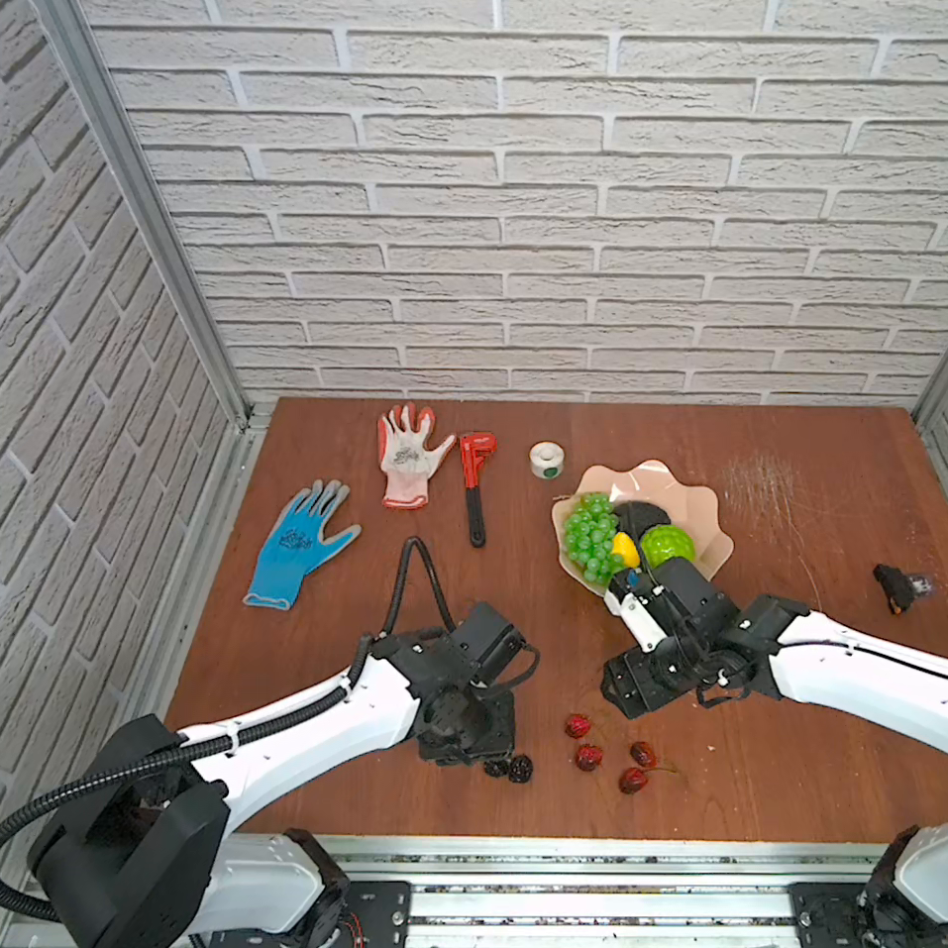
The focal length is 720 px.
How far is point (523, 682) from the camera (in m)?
0.732
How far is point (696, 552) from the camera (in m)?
1.019
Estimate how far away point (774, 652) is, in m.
0.594
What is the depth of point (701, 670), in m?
0.650
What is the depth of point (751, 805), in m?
0.842
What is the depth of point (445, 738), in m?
0.713
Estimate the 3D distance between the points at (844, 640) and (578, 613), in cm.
47.3
